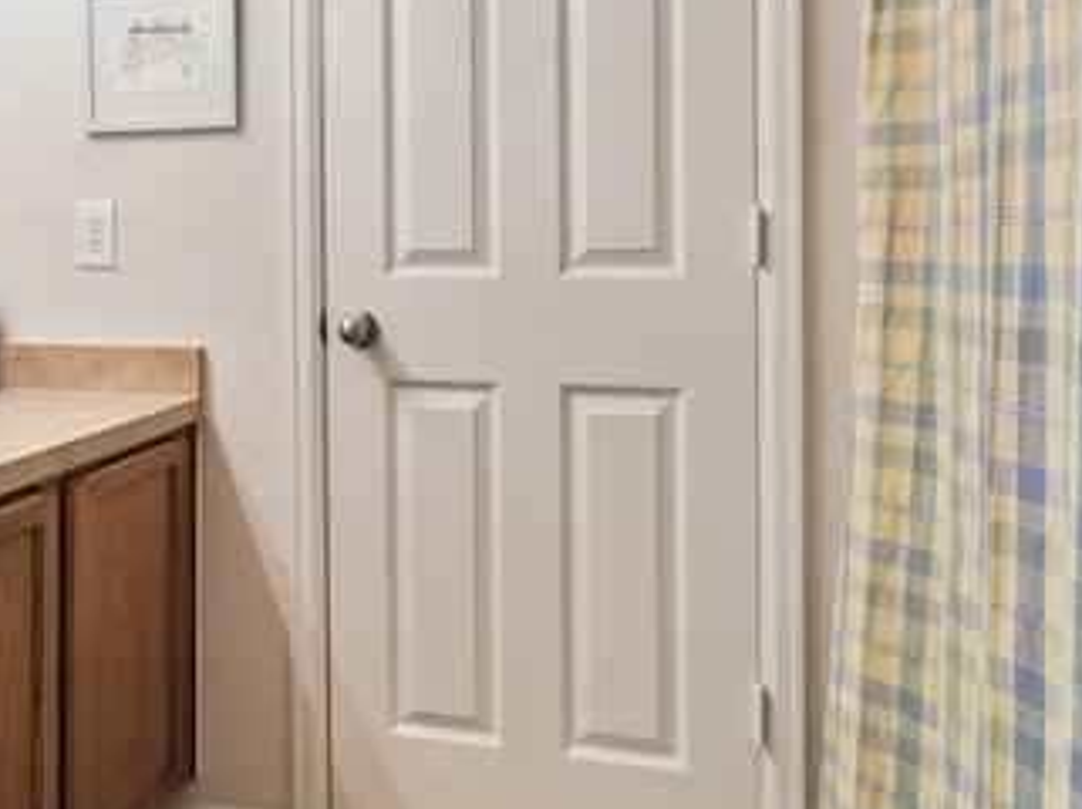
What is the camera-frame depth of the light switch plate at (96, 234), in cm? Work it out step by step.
Edge pixels: (96, 198), (96, 270)
Physical span across the line of sight ≈ 13.9 cm
Apparent span = 270 - 198 = 72 px
Focal length ≈ 970 px
Depth = focal length × physical span / apparent span = 970 × 13.9 / 72 = 187.3 cm
